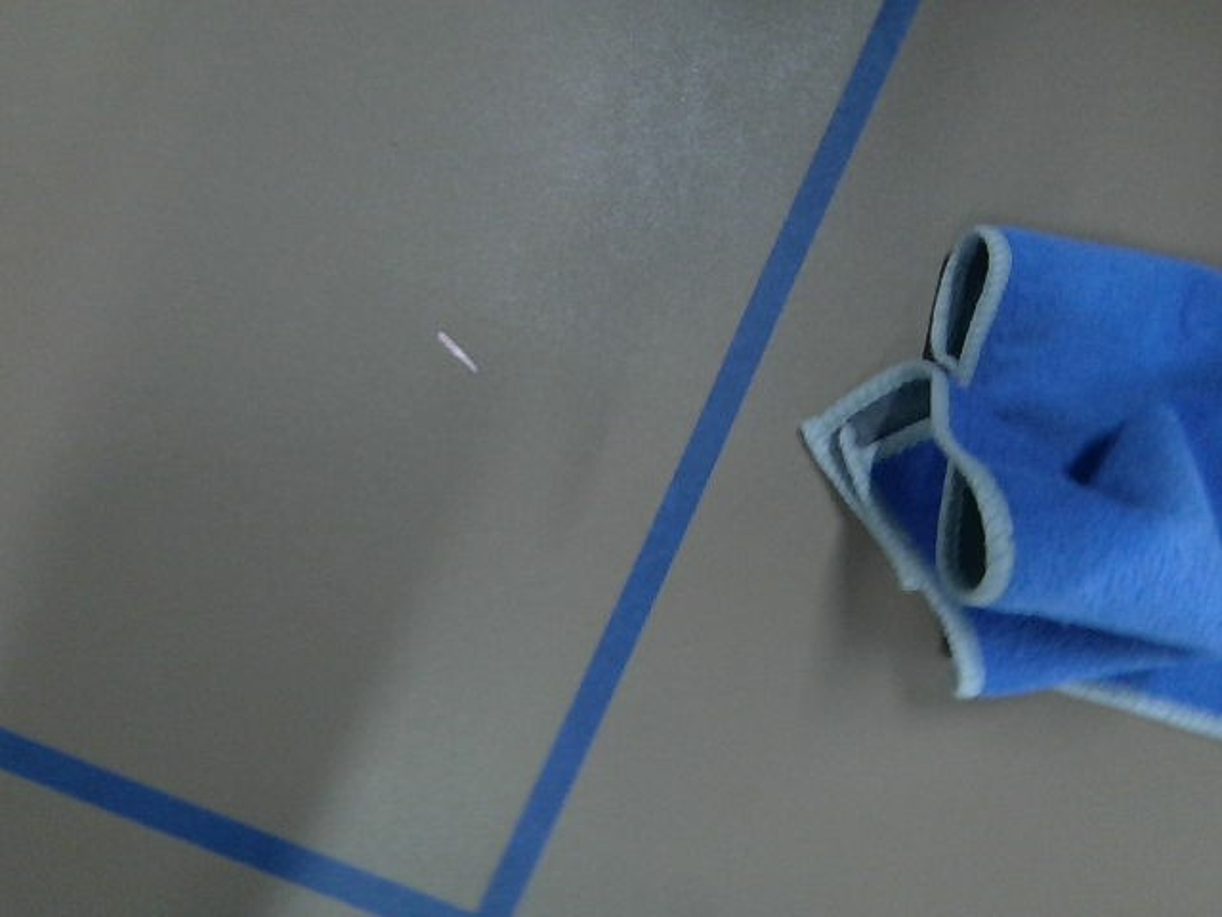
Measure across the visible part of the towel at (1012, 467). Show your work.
Actual size ≈ 12.9 cm
Endpoints: (1012, 230), (1012, 692)
Apparent size = 692 - 230 = 462 px
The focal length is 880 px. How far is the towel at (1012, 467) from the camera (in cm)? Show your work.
Distance = focal length * actual size / apparent size = 880 * 12.9 / 462 = 24.6 cm
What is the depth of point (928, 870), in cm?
26.3
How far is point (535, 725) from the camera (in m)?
0.251
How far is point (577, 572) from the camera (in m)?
0.253
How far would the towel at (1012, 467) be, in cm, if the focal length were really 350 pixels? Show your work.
Distance = focal length * actual size / apparent size = 350 * 12.9 / 462 = 9.8 cm
